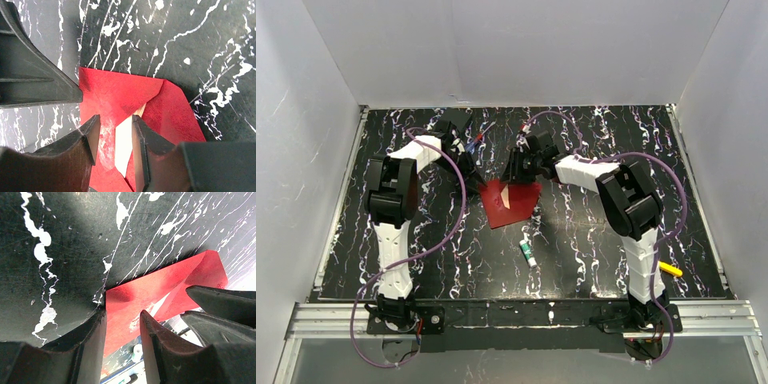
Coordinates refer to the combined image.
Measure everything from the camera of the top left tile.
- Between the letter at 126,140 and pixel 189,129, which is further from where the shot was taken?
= letter at 126,140
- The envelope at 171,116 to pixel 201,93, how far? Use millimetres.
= 30
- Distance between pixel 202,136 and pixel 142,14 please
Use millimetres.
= 108
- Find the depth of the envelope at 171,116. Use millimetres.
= 144
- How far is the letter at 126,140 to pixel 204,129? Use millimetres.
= 80
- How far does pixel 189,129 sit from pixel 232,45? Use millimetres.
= 67
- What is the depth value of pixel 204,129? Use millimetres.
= 134
